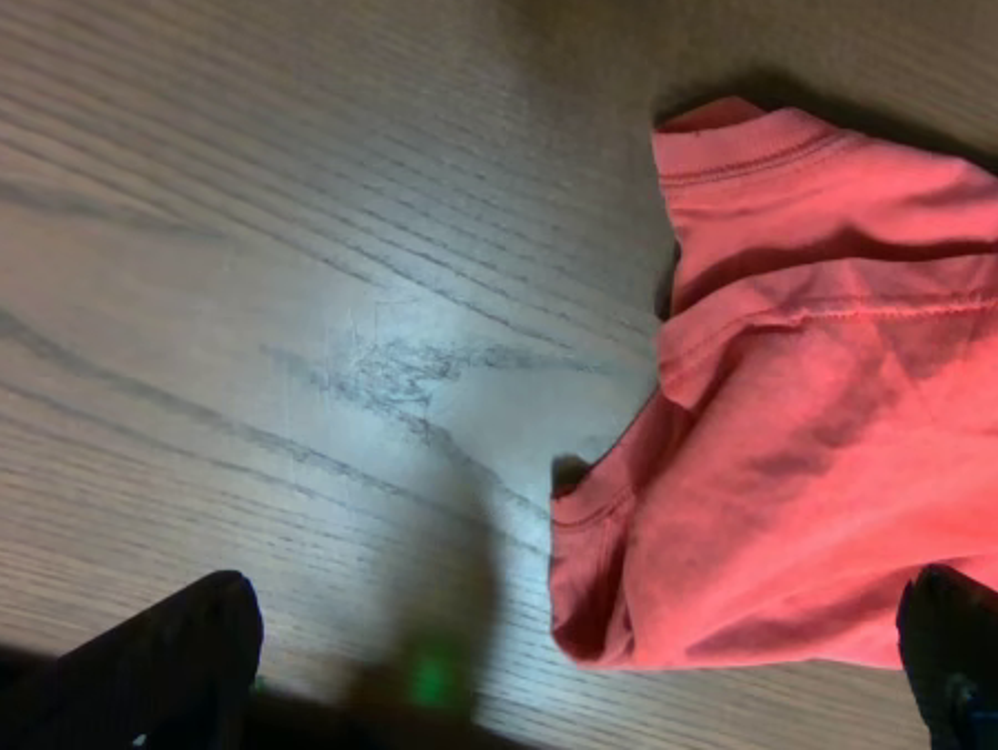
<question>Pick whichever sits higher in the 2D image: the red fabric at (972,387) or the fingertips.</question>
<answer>The red fabric at (972,387).</answer>
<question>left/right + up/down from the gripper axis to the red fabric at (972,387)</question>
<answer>Right: 13.4cm; down: 4.6cm.</answer>
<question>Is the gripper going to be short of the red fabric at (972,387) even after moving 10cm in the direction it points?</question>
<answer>Yes.</answer>
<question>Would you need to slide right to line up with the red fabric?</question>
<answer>Yes.</answer>
